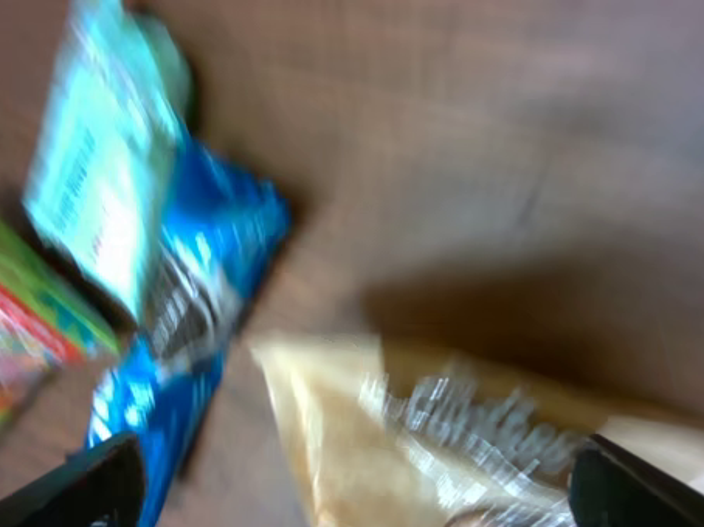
- What's the vertical misalignment between the gripper heading and the Oreo packet seen at (224, 230), seen in the wrist cam?
- up: 13mm
- Please tell me the depth of the Oreo packet seen at (224, 230) as seen from the camera.
- 176mm
- How far does the Oreo packet seen at (224, 230) sit to either side of the jaws?
- left: 46mm
